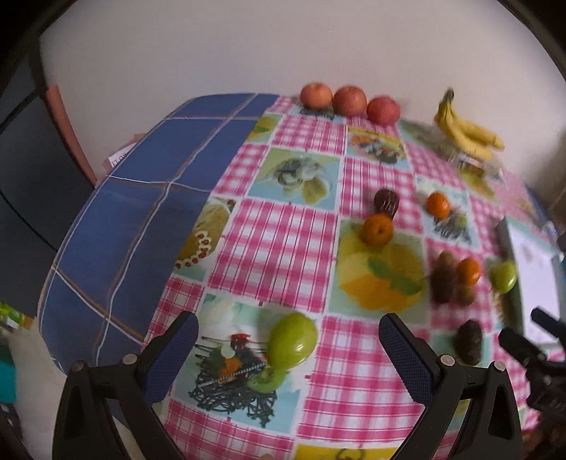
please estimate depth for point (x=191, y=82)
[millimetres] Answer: about 454mm
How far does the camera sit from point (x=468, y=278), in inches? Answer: about 7.6in
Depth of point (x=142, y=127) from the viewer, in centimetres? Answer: about 57.1cm
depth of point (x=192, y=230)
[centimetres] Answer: about 24.9cm
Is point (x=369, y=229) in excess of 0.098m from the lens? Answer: yes
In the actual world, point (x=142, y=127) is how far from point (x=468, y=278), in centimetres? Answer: about 96.8cm
